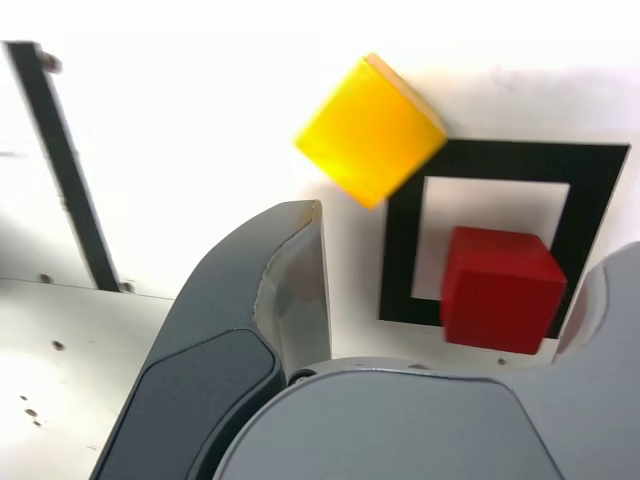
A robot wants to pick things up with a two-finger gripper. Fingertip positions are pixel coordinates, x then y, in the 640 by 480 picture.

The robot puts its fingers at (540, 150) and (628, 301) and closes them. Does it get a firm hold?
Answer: No

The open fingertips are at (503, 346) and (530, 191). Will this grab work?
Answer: Yes

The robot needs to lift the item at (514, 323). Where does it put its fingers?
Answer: [[398, 275], [590, 273]]

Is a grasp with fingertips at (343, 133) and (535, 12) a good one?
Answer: No

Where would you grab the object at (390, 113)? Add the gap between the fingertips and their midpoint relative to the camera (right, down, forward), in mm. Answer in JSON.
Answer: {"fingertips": [[316, 71], [426, 171]], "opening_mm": 63, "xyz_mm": [24, -50, 165]}

